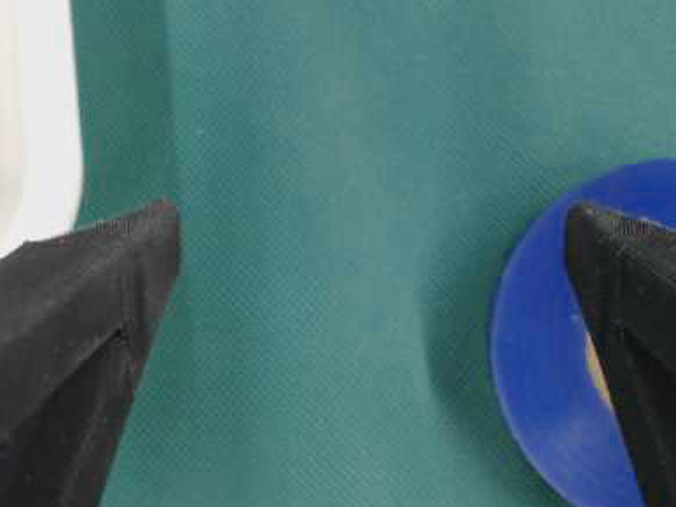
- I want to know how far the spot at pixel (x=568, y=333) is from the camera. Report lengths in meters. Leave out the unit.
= 0.213
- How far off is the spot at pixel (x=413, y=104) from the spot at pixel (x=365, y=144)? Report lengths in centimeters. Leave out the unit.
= 1.3
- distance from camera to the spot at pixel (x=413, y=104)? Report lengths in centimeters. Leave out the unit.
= 23.6
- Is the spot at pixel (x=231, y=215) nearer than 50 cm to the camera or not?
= yep
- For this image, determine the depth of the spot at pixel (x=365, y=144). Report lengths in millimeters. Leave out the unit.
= 235
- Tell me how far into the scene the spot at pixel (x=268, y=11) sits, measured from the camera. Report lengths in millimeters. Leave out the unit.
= 237
